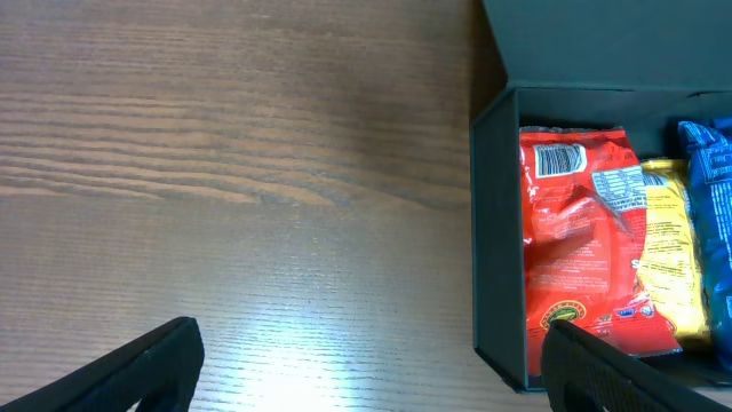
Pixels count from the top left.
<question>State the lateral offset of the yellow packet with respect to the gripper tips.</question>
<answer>In the left-right direction, the yellow packet is displaced from the claw by 20.6 cm right.</answer>
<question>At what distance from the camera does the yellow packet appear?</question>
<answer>The estimated depth of the yellow packet from the camera is 25.1 cm.</answer>
